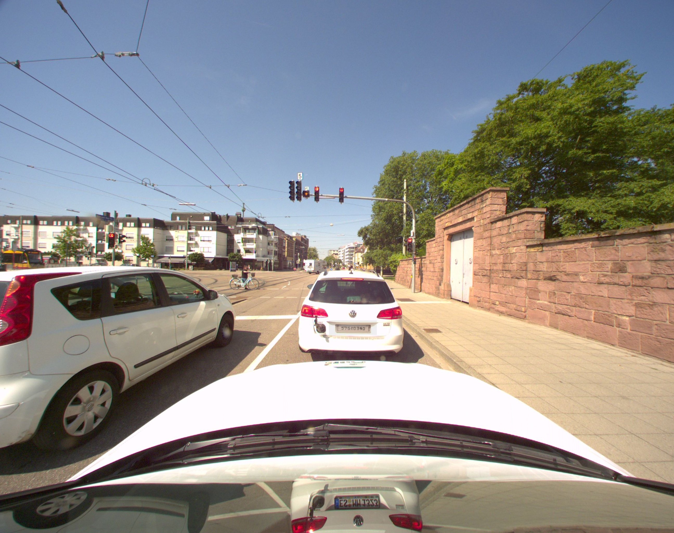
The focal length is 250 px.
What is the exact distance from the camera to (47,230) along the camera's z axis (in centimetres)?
6192

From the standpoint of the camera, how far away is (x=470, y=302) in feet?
29.5

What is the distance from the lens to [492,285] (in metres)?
7.81

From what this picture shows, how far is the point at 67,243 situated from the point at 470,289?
77204 millimetres

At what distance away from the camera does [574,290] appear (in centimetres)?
509

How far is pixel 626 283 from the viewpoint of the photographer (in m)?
4.14

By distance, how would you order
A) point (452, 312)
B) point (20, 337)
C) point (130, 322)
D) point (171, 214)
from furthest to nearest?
point (171, 214)
point (452, 312)
point (130, 322)
point (20, 337)

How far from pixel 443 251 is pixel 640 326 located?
7.98 m

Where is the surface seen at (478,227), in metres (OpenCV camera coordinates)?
(4.67, -1.27, 8.62)

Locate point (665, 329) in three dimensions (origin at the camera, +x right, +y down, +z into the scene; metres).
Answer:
(4.66, 0.92, 3.63)

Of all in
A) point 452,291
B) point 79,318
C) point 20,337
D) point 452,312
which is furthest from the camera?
point 452,291

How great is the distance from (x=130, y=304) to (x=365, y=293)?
3.03 meters

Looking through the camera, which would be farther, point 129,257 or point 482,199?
point 129,257

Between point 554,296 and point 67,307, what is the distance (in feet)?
25.6

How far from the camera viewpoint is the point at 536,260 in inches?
240

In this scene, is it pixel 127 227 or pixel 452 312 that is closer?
pixel 452 312

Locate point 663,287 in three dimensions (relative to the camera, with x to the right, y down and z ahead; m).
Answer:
(4.68, 0.32, 3.67)

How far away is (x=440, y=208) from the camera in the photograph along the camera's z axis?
23.3 m

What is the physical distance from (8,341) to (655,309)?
7.33 m

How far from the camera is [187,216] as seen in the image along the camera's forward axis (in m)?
68.0

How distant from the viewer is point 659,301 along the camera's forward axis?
3.71 metres

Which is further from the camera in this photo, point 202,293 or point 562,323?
point 562,323

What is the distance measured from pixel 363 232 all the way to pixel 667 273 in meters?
24.6
